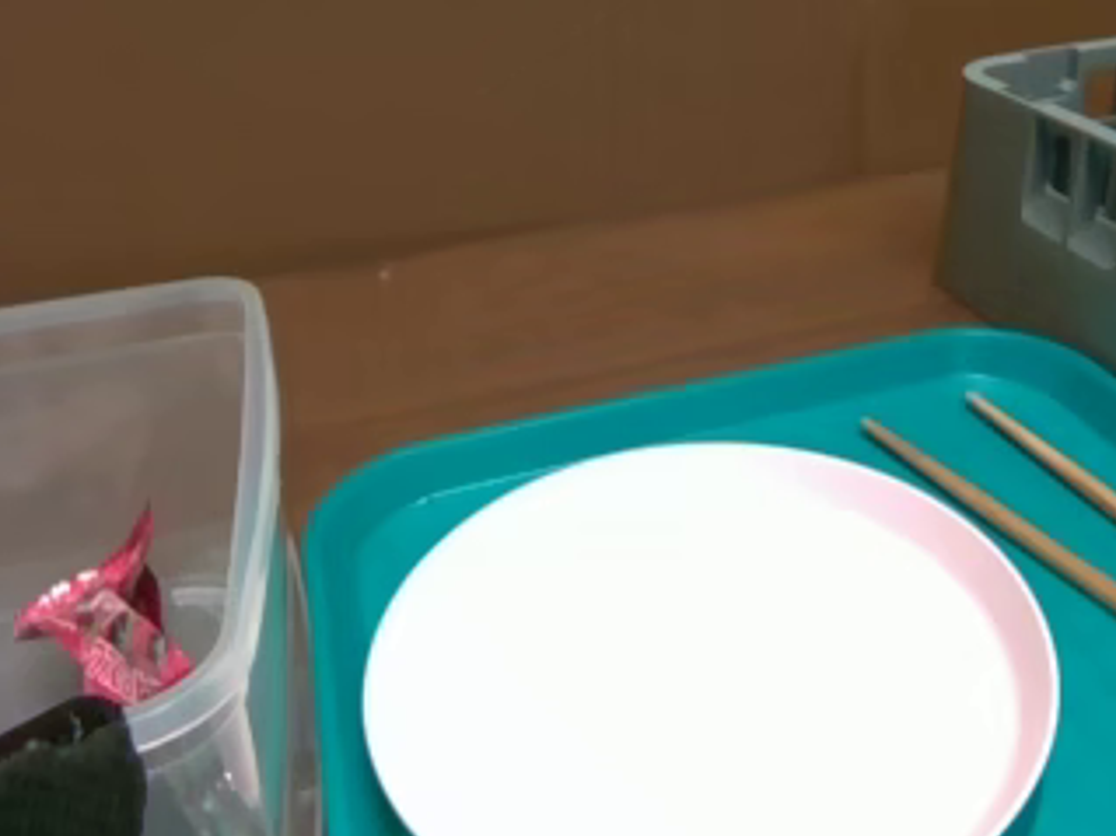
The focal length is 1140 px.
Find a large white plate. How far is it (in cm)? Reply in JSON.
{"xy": [711, 666], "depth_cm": 32.4}
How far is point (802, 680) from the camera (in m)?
0.318
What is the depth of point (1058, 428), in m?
0.427
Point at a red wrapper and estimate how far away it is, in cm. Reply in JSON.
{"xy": [99, 613], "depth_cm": 29.1}
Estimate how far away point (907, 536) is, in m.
0.356
